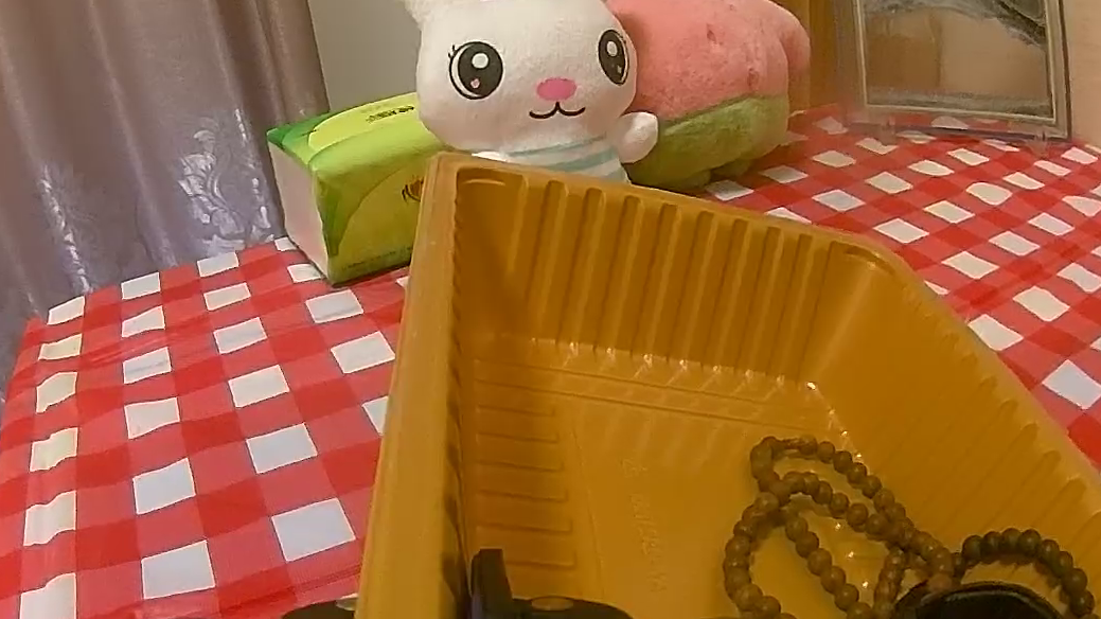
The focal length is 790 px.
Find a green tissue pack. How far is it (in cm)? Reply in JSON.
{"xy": [348, 174], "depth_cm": 43.2}
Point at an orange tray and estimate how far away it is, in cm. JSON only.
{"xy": [600, 351], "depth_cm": 32.0}
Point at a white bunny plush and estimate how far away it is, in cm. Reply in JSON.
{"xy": [524, 78], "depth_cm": 38.2}
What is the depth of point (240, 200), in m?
1.352
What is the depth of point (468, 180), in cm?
29.6
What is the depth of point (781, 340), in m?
0.315
